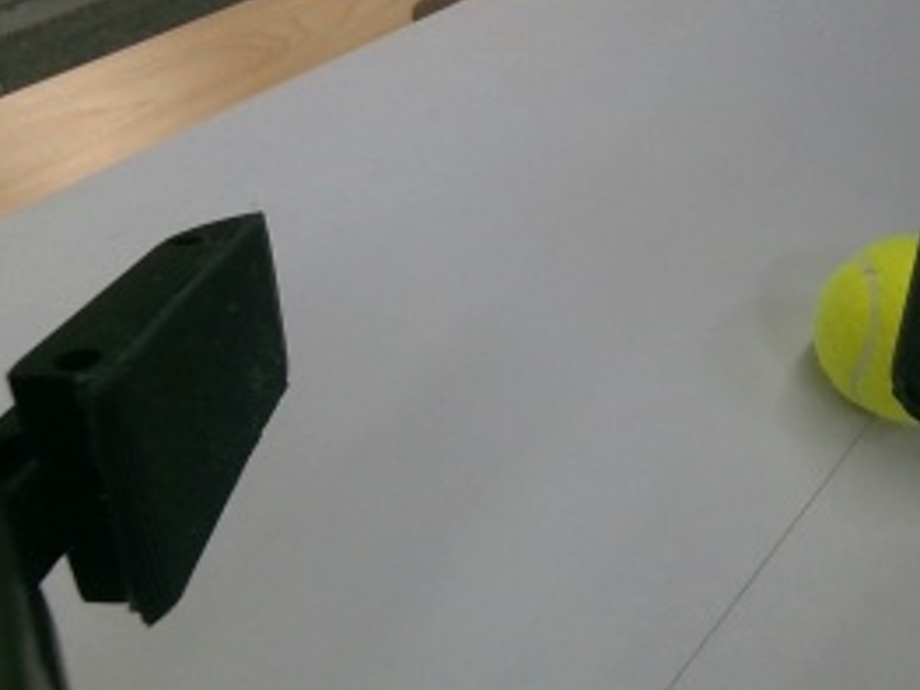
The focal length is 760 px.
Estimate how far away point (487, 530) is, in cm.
24.4
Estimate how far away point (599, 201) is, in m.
0.341
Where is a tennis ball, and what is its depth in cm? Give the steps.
Position in the image: (865, 295)
Opposite edges: (865, 246), (865, 408)
Span in pixels = 408 − 246 = 162 px
Physical span ≈ 5.7 cm
Distance = focal length × physical span ÷ span in pixels = 760 × 5.7 ÷ 162 = 26.7 cm
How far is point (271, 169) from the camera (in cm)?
33.2
